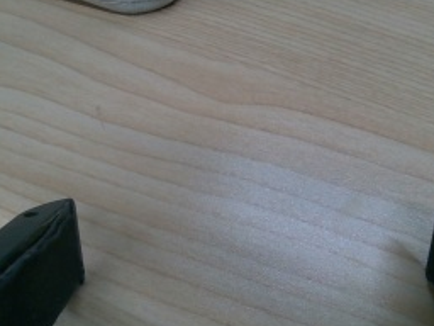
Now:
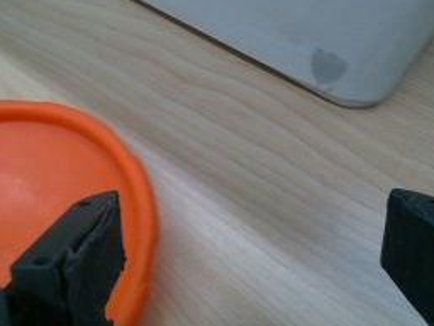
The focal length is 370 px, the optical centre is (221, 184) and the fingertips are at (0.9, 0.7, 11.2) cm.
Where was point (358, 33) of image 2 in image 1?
out of view
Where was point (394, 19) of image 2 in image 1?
out of view
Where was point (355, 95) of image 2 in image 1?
out of view
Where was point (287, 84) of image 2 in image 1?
out of view
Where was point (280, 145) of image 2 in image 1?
[39, 80]
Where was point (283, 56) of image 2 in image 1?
out of view
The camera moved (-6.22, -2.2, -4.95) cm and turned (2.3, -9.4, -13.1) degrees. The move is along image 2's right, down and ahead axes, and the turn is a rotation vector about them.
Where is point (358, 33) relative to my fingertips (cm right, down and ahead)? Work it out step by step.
Match in image 1: out of view, so can't triangulate
Estimated depth: about 15.9 cm
Right of the camera = (x - centre x) * depth / focal length = (358 - 221) * 15.9 / 370 = 5.9 cm
Down from the camera = (y - centre y) * depth / focal length = (33 - 184) * 15.9 / 370 = -6.5 cm
From the fingertips = (right, down, depth) - fingertips = (5.9, -6.5, 15.9) - (0.9, 0.7, 11.2) = (5.0, -7.2, 4.7) cm
Between the fingers? no
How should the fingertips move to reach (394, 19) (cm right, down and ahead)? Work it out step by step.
Match in image 1: out of view, so can't triangulate
Estimated depth: about 14.8 cm
Right of the camera = (x - centre x) * depth / focal length = (394 - 221) * 14.8 / 370 = 6.9 cm
Down from the camera = (y - centre y) * depth / focal length = (19 - 184) * 14.8 / 370 = -6.6 cm
From the fingertips = (right, down, depth) - fingertips = (6.9, -6.6, 14.8) - (0.9, 0.7, 11.2) = (6.0, -7.3, 3.6) cm
Between the fingers? no
